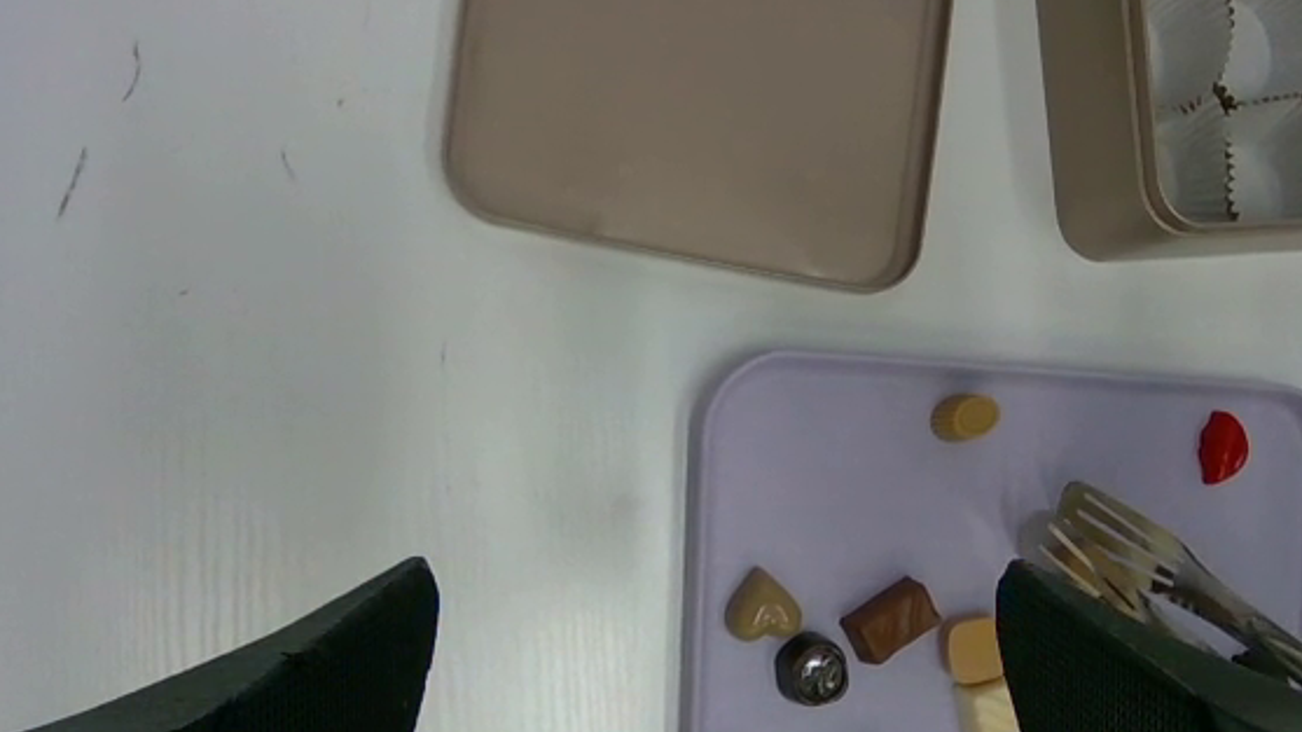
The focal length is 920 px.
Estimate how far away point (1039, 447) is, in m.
0.390
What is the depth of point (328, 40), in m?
0.314
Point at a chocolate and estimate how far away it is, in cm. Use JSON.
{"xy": [891, 618], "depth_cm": 35.8}
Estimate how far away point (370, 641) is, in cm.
12.3
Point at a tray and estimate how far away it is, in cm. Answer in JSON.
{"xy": [704, 83], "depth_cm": 34.9}
